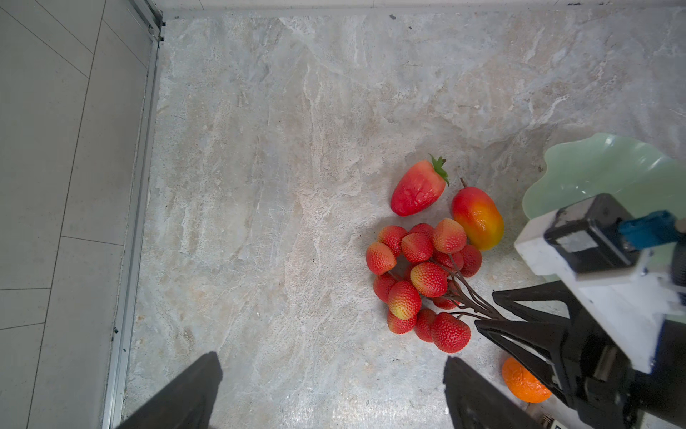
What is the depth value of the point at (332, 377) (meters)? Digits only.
0.304
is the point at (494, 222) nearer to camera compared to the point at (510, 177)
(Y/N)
Y
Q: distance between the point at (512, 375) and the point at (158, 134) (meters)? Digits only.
0.580
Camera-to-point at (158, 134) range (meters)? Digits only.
0.367
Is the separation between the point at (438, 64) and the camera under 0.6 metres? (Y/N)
Y
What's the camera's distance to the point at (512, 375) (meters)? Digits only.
0.295
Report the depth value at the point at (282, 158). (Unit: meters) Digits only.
0.354
